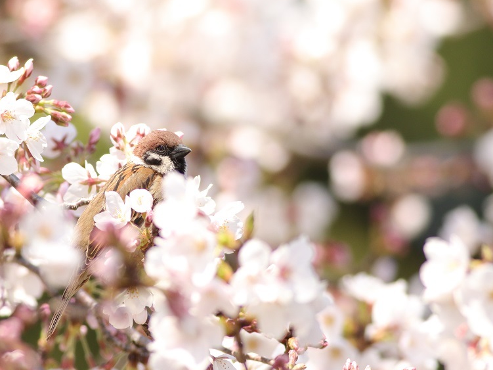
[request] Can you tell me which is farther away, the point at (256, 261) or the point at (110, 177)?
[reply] point at (110, 177)
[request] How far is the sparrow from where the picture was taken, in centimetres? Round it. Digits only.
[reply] 65
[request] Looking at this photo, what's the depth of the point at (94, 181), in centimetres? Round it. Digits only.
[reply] 63
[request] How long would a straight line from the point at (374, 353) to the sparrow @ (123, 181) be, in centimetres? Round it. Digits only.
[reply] 20
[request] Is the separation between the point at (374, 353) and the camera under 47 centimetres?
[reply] No.
